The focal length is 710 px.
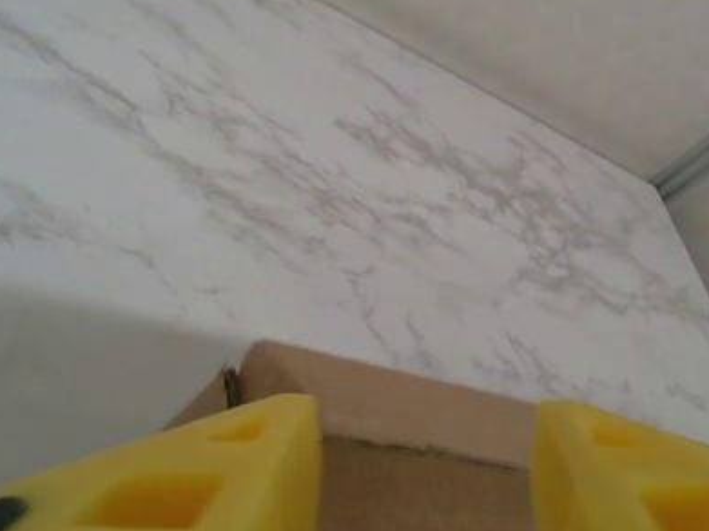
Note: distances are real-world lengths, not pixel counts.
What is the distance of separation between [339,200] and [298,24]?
19.7 centimetres

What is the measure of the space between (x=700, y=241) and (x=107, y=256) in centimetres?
82.1

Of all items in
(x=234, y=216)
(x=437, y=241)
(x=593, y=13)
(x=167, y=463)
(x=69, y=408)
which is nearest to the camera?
(x=167, y=463)

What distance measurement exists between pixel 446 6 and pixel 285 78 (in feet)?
0.844

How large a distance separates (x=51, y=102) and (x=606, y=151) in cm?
73.7

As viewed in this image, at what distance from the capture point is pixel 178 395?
13.88 inches

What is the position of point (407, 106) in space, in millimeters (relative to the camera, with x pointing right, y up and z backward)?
(49, 148, -646)

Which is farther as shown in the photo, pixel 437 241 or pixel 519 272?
pixel 519 272

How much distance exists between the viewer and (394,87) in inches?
25.67

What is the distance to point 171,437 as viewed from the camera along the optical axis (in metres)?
0.082

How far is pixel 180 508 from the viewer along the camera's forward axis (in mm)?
77

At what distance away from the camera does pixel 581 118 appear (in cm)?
88.3

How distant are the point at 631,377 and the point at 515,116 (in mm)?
324

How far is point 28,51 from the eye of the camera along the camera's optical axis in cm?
41.6

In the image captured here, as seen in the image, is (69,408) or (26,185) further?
(26,185)

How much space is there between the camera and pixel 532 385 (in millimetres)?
523

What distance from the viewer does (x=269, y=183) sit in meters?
0.475

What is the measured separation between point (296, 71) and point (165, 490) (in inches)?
20.73

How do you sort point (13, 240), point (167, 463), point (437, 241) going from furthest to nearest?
point (437, 241) → point (13, 240) → point (167, 463)

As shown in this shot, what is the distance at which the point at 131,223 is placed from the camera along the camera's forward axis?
1.285 feet

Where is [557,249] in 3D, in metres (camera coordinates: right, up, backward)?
(0.195, 0.016, -0.668)

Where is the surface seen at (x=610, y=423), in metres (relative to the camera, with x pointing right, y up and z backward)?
(0.030, -0.019, -0.082)

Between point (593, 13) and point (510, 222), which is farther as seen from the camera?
point (593, 13)
